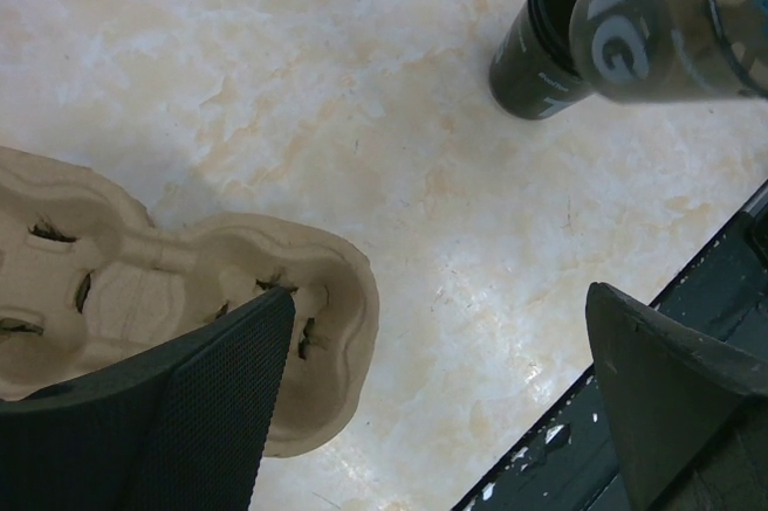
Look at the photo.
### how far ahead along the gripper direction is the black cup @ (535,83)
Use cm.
21.0

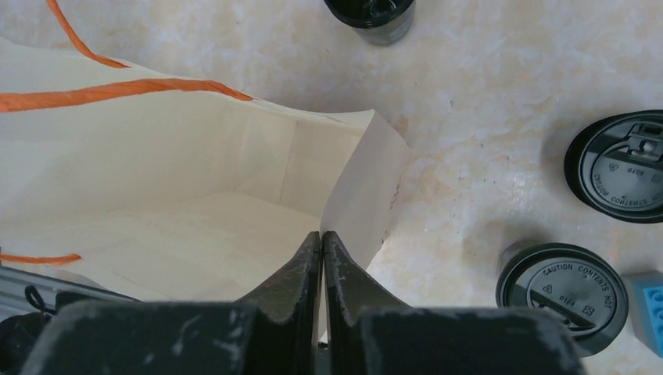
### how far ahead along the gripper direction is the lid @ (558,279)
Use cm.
3.3

